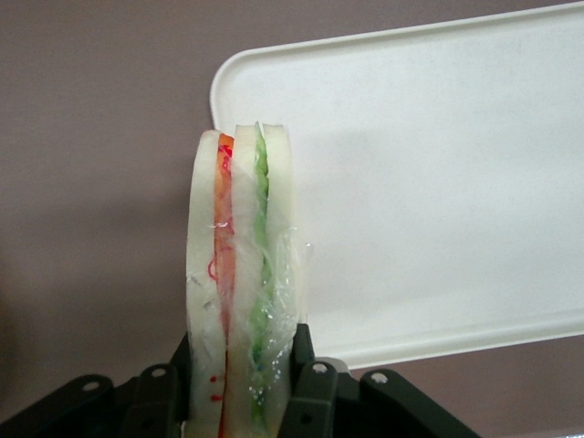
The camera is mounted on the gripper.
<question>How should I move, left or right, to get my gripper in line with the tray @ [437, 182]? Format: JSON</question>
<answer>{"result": "right"}</answer>
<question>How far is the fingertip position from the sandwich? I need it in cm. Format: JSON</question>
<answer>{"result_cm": 5.1}</answer>
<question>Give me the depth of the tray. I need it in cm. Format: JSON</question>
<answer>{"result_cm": 28.8}</answer>
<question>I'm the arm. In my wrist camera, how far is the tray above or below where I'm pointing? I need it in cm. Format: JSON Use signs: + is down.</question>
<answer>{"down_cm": -6.4}</answer>
